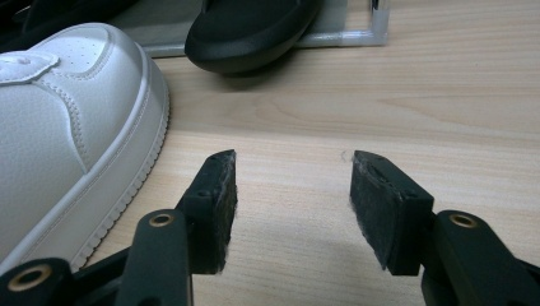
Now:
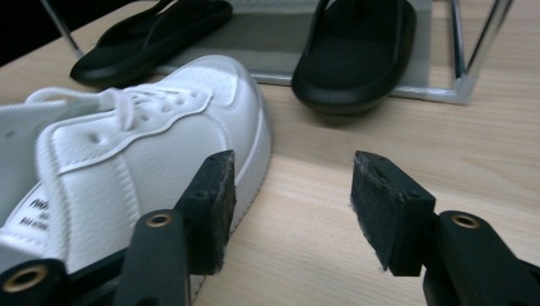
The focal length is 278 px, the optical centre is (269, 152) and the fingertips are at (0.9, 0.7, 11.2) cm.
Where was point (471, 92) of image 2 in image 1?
[387, 29]
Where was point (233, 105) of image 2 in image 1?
[92, 73]
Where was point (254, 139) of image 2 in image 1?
[129, 113]
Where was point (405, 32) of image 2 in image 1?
out of view
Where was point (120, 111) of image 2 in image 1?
out of view
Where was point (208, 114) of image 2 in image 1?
[43, 83]
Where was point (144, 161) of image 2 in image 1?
out of view
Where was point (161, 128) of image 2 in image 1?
out of view
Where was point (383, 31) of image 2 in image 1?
out of view
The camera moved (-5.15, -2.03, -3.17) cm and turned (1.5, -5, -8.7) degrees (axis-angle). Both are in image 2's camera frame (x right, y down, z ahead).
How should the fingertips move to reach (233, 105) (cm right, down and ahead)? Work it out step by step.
Match in image 1: (92, 73)
Lens distortion: small
Without the rotation = (92, 73) rotated by (-1.5, 5, 8.7) degrees = (138, 62)
Shift in x = 138 - 233 = -95 px
Pixels from centre = 138 - 269 = -131 px
Depth = (focal length * move right - pixels from centre * move ahead) / shift = (278 * (-5.15) - (-131) * (-3.17)) / (-95) = (-1431.7 - 415.27) / (-95) = -1846.97 / (-95) = 19.4 cm
Right of the camera = (x - centre x) * depth / focal length = (233 - 269) * 19.4 / 278 = -2.5 cm
Down from the camera = (y - centre y) * depth / focal length = (105 - 152) * 19.4 / 278 = -3.3 cm
From the fingertips = (right, down, depth) - fingertips = (-2.5, -3.3, 19.4) - (0.9, 0.7, 11.2) = (-3.4, -4.0, 8.2) cm
Would the fingertips close on that exact spot? no
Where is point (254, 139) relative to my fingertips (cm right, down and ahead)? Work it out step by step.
Match in image 1: (129, 113)
Lens distortion: small
Without the rotation = (129, 113) rotated by (-1.5, 5, 8.7) degrees = (165, 104)
Shift in x = 165 - 254 = -89 px
Pixels from centre = 165 - 269 = -104 px
Depth = (focal length * move right - pixels from centre * move ahead) / shift = (278 * (-5.15) - (-104) * (-3.17)) / (-89) = (-1431.7 - 329.68) / (-89) = -1761.38 / (-89) = 19.8 cm
Right of the camera = (x - centre x) * depth / focal length = (254 - 269) * 19.8 / 278 = -1.1 cm
Down from the camera = (y - centre y) * depth / focal length = (139 - 152) * 19.8 / 278 = -0.9 cm
From the fingertips = (right, down, depth) - fingertips = (-1.1, -0.9, 19.8) - (0.9, 0.7, 11.2) = (-2.0, -1.6, 8.6) cm
Would the fingertips close on that exact spot? no
